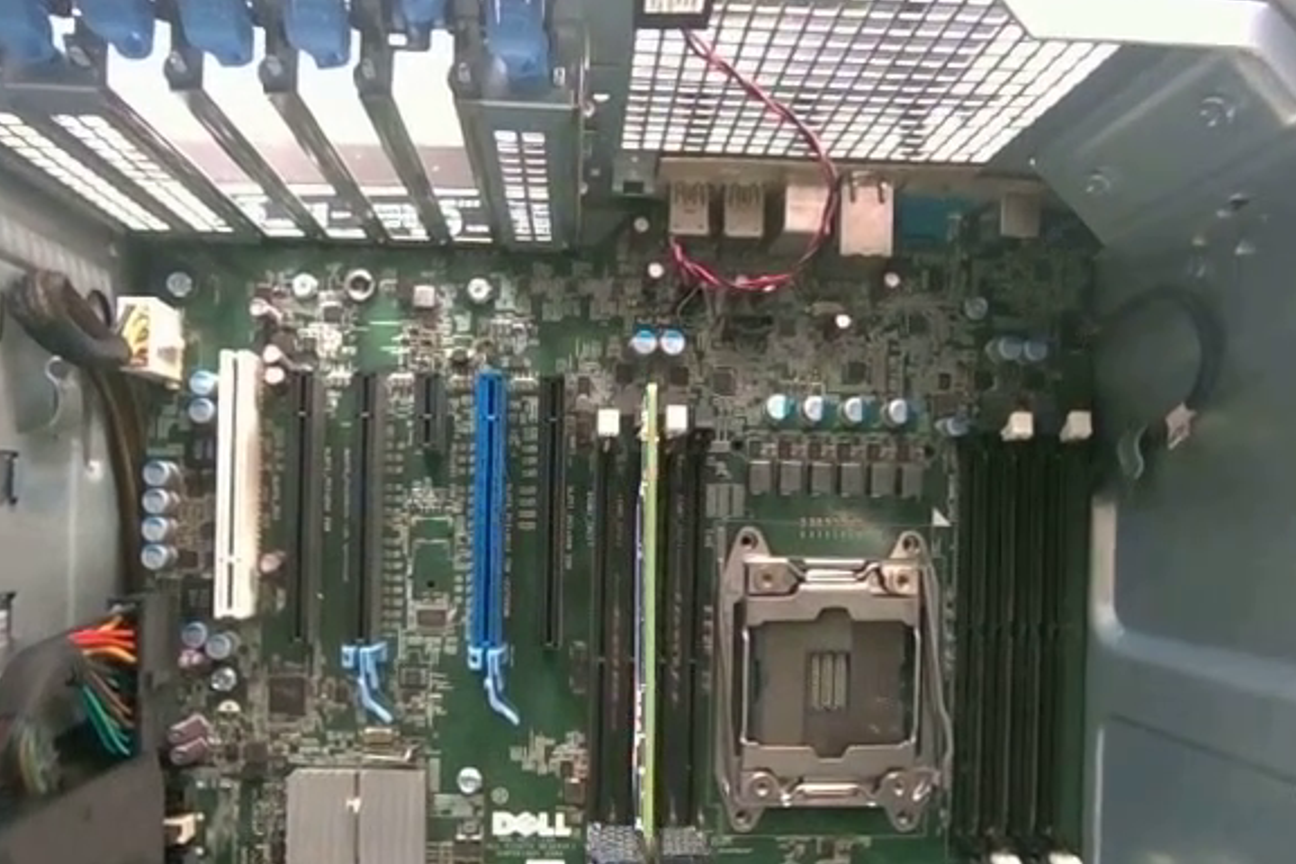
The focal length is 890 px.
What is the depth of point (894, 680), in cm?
30.3
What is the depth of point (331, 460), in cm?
29.7
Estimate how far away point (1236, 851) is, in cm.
23.9
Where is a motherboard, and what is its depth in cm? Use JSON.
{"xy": [543, 547], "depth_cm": 29.8}
